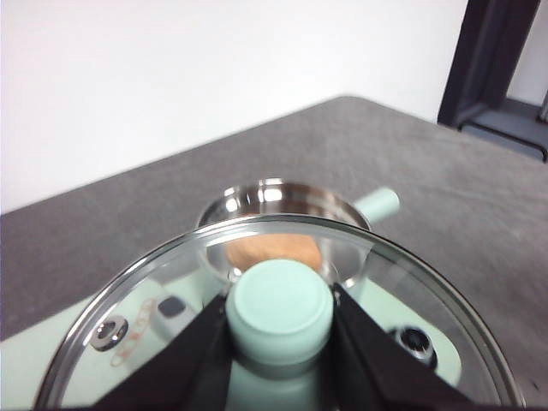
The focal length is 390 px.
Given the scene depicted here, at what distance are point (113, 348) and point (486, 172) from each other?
74.1 cm

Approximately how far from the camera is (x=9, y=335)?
40.1 centimetres

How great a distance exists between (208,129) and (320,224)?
616 mm

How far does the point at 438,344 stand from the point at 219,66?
665mm

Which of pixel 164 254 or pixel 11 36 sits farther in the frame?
pixel 11 36

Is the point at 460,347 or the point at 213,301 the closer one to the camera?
the point at 213,301

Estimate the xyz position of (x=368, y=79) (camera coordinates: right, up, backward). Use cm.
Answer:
(24.2, 34.8, -106.9)

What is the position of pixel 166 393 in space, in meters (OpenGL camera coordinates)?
(-0.020, -0.034, -0.070)

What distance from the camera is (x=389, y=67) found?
1.115 meters

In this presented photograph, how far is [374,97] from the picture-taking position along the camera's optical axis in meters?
1.131

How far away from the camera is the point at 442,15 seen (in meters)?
1.194

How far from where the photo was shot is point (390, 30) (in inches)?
40.96

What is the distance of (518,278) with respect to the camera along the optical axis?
50.8 cm

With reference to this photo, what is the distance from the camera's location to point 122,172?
0.665 metres

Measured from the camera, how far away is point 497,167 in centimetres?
74.4

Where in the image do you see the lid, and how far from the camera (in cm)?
(138,330), 15.2 cm

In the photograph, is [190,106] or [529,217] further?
[190,106]

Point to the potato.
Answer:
[273,251]

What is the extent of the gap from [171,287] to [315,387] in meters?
0.085
